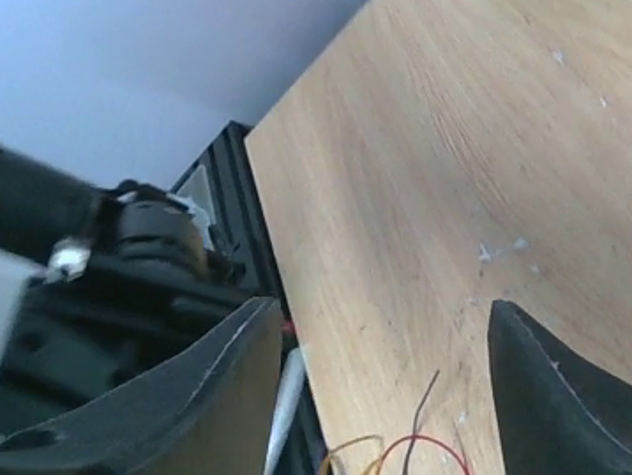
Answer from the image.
[request] So how far is the surface at (52, 221) from the surface at (25, 308)?
[A] 33.4 cm [B] 8.1 cm [C] 16.4 cm [D] 68.0 cm
[reply] [B] 8.1 cm
[request] How far off is the surface at (398, 189) from whoever took this picture?
[A] 58.6 cm [B] 184.6 cm [C] 125.9 cm [D] 85.9 cm
[reply] [A] 58.6 cm
[request] Checking: how far is the surface at (230, 454) from the surface at (353, 53)?
[A] 141.5 cm [B] 67.4 cm [C] 15.3 cm [D] 32.1 cm
[reply] [B] 67.4 cm
[request] Out of the surface at (25, 308) and the surface at (52, 221), which is closer in?
[A] the surface at (52, 221) [B] the surface at (25, 308)
[reply] [B] the surface at (25, 308)
[request] What's the camera depth reading for the surface at (601, 172)?
[A] 43.2 cm [B] 61.1 cm
[reply] [A] 43.2 cm
[request] Depth reading at the surface at (353, 53)?
[A] 44.2 cm [B] 26.5 cm [C] 73.7 cm
[reply] [C] 73.7 cm
